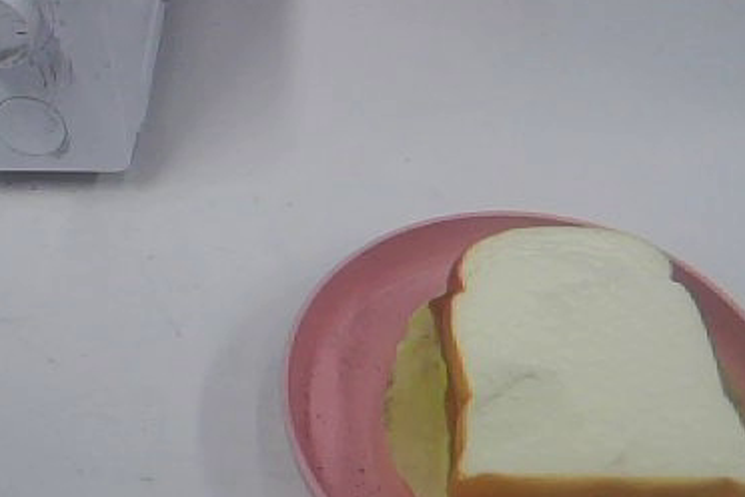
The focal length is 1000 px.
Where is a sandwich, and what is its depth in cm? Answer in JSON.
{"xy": [561, 413], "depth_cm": 37.7}
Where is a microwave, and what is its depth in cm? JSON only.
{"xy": [1, 29], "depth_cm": 43.7}
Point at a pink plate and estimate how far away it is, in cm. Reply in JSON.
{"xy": [351, 323], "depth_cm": 46.2}
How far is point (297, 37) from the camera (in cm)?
63.0
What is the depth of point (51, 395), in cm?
45.1
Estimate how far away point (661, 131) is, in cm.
57.1
